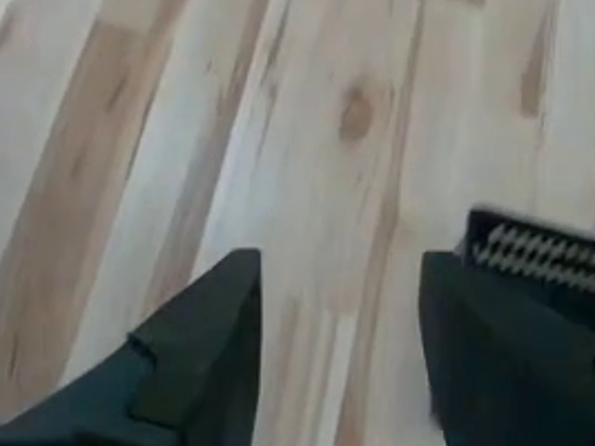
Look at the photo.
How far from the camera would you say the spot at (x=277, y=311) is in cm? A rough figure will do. 37 centimetres
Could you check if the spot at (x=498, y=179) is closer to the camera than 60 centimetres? Yep
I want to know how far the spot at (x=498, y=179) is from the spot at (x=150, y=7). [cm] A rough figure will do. 22 centimetres
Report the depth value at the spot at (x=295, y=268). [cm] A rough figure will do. 38 centimetres
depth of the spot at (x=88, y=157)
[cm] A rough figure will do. 36 centimetres
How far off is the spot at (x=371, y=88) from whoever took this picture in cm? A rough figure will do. 42 centimetres
